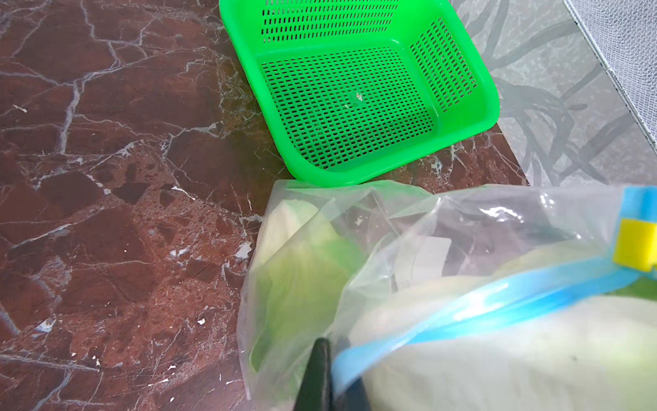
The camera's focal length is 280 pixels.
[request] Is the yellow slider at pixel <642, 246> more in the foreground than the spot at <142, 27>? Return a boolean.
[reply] true
